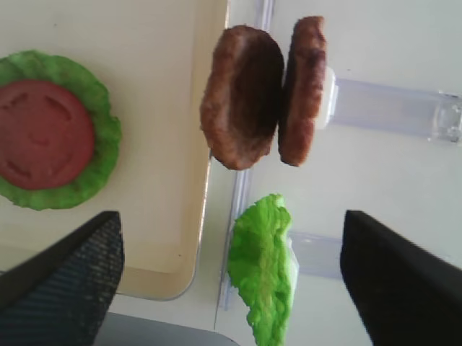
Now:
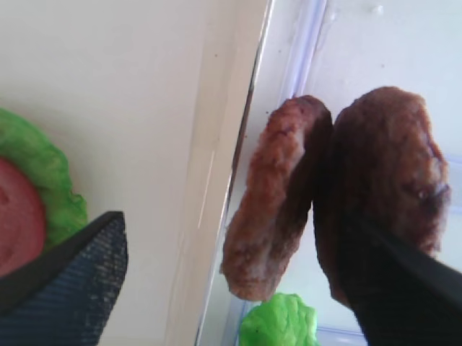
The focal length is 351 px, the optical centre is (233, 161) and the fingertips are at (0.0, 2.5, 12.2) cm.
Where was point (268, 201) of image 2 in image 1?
[223, 74]
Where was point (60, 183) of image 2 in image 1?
[103, 107]
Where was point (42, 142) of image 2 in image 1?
[92, 79]
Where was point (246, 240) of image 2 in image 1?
[212, 100]
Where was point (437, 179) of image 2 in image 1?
[316, 47]
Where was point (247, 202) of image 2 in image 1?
[212, 77]
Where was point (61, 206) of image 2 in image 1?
[104, 125]
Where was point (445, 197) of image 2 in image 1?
[320, 56]
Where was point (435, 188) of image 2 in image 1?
[314, 50]
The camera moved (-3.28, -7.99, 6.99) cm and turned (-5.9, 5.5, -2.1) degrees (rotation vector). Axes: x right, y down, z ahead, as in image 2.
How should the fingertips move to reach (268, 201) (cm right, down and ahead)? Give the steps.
In image 1: (223, 74)
Lens distortion: small
Without the rotation = (223, 74) rotated by (5.9, -5.5, 2.1) degrees = (192, 33)
Parallax in y = 33 - 201 = -168 px
Pixels from centre = 33 - 161 = -128 px
Depth = (focal length * move down - pixels from centre * move ahead) / parallax = (351 * (-7.99) - (-128) * 6.99) / (-168) = (-2804.49 - (-894.72)) / (-168) = -1909.77 / (-168) = 11.4 cm
Right of the camera = (x - centre x) * depth / focal length = (268 - 233) * 11.4 / 351 = 1.1 cm
Down from the camera = (y - centre y) * depth / focal length = (201 - 161) * 11.4 / 351 = 1.3 cm
From the fingertips = (right, down, depth) - fingertips = (1.1, 1.3, 11.4) - (0.0, 2.5, 12.2) = (1.1, -1.2, -0.8) cm
Is that point where the fingertips would close? maybe
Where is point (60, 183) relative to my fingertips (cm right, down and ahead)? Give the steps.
In image 1: (103, 107)
Lens distortion: small
Without the rotation = (103, 107) rotated by (5.9, -5.5, 2.1) degrees = (63, 60)
Parallax in y = 60 - 183 = -123 px
Pixels from centre = 60 - 161 = -101 px
Depth = (focal length * move down - pixels from centre * move ahead) / parallax = (351 * (-7.99) - (-101) * 6.99) / (-123) = (-2804.49 - (-705.99)) / (-123) = -2098.5 / (-123) = 17.1 cm
Right of the camera ≈ -8.2 cm
Down from the camera ≈ 1.1 cm
From the fingertips = (right, down, depth) - fingertips = (-8.2, 1.1, 17.1) - (0.0, 2.5, 12.2) = (-8.2, -1.4, 4.9) cm
Is that point where the fingertips would close? no
